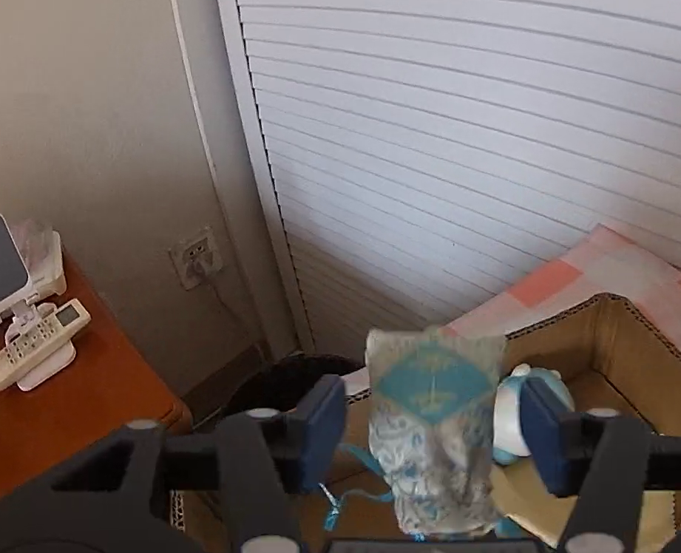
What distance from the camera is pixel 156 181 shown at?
0.806m

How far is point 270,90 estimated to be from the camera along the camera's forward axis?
73.4cm

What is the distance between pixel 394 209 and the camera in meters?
0.665

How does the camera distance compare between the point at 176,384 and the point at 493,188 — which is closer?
the point at 493,188

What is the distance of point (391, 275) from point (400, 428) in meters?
0.615

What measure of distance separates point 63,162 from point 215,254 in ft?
1.057

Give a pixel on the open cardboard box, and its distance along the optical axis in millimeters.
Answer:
[646,346], 258 millimeters

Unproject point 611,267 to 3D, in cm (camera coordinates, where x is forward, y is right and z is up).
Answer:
(39.8, 21.3, 0.6)

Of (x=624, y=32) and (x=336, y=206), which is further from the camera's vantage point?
(x=336, y=206)

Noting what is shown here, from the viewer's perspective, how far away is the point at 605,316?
0.931 ft

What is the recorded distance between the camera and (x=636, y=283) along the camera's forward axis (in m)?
0.375

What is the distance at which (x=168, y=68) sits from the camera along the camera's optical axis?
0.736 m

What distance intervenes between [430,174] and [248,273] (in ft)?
1.636

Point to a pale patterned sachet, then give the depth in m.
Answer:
(435,427), 0.132 m

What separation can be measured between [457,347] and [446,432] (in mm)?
25

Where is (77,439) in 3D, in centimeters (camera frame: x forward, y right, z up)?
(42.8, -23.4, -14.0)

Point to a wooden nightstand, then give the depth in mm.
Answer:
(92,398), 465 mm

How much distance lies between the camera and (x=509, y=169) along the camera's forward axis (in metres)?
0.490

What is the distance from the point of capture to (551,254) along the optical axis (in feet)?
1.658

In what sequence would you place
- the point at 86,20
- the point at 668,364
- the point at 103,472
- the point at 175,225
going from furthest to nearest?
the point at 175,225
the point at 86,20
the point at 668,364
the point at 103,472
